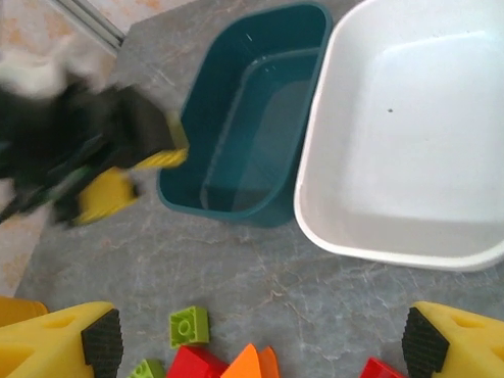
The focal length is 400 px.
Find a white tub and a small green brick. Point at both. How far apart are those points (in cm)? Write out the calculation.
White tub: at (415, 178), depth: about 33.7 cm
Small green brick: at (189, 324), depth: about 37.2 cm
Difference in the image plane: about 24.1 cm
Depth difference = 37.2 - 33.7 = 3.5 cm
Total distance = sqrt(difference in the image plane^2 + depth difference^2) = sqrt(24.1^2 + 3.5^2) = 24.4 cm
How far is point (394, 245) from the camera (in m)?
0.32
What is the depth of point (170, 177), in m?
0.43
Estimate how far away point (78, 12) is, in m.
0.75
